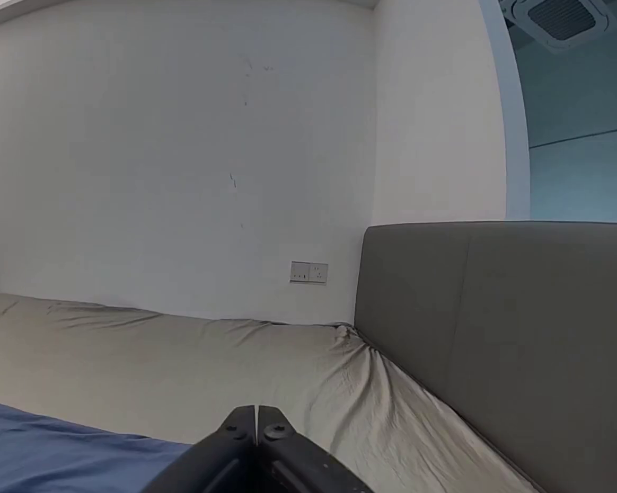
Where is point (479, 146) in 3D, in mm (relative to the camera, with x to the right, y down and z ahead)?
(503, -296, 773)

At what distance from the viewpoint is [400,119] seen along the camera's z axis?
4.064 feet

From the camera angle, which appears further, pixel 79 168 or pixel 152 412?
pixel 79 168

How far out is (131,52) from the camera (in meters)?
1.184

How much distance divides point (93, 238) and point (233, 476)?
4.917 feet

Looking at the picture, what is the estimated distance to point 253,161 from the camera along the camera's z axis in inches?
53.07

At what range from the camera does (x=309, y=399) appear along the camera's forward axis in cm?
70.3

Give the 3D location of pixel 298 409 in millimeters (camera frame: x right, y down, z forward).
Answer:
(-15, 387, 646)

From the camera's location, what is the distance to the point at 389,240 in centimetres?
115.4

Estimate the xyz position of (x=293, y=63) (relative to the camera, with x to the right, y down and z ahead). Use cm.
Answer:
(-4.4, -94.3, 138.0)

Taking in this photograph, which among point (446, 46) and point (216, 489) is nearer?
point (216, 489)

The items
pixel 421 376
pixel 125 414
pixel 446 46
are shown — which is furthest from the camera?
pixel 446 46

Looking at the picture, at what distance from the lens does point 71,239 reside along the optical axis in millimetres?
1151

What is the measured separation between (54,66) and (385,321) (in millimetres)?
2130

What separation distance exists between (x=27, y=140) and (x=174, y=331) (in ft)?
4.389

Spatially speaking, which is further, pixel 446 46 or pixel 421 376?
pixel 446 46

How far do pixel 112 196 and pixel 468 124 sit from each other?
1.463 m

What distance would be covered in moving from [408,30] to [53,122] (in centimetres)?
179.3

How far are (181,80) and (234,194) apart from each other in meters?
0.655

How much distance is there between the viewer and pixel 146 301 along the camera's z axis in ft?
4.100

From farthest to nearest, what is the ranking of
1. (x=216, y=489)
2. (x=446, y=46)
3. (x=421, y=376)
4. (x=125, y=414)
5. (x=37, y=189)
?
(x=37, y=189)
(x=446, y=46)
(x=421, y=376)
(x=125, y=414)
(x=216, y=489)

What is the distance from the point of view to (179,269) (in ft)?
4.214

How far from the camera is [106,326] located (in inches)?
37.72
